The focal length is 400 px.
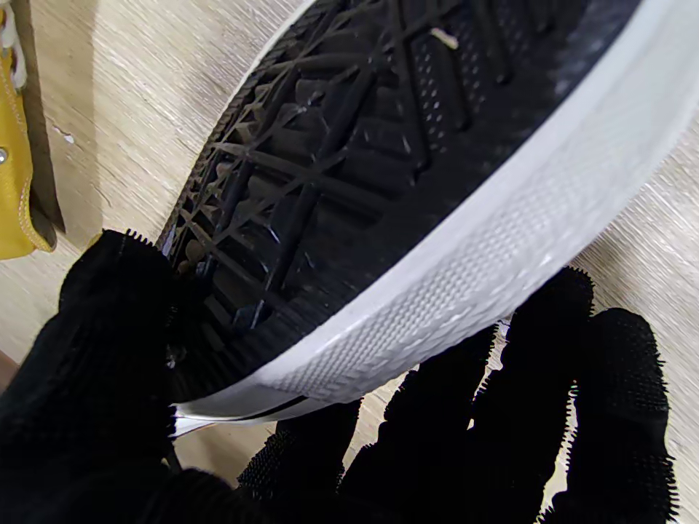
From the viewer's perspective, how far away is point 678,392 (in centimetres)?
11.8

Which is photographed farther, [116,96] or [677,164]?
[116,96]

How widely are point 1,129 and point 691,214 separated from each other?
0.756 feet

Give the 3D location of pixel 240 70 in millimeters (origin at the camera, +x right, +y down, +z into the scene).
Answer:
(-33, -58, 123)

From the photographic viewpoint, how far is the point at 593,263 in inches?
4.28

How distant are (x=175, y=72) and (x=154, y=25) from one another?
0.013 meters

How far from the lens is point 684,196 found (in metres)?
0.091

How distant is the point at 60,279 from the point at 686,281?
30.2cm

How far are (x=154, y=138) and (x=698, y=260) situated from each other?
6.94 inches

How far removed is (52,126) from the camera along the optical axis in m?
0.173

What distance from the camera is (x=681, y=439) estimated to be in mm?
126

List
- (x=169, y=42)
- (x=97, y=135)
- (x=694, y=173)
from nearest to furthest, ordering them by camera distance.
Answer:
1. (x=694, y=173)
2. (x=169, y=42)
3. (x=97, y=135)

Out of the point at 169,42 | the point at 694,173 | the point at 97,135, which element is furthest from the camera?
the point at 97,135

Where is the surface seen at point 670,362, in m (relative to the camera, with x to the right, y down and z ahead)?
(0.096, 0.030, 0.114)

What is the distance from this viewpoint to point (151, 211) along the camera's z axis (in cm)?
17.7

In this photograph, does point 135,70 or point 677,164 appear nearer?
point 677,164

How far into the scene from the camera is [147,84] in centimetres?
14.1

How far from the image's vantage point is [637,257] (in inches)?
4.04

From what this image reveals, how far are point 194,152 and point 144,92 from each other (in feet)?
0.083

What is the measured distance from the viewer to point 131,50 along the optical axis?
0.136 meters

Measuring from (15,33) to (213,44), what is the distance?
0.088 meters

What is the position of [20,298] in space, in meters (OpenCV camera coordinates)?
(-0.237, 0.026, 0.290)

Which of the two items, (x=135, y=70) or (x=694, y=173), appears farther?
(x=135, y=70)
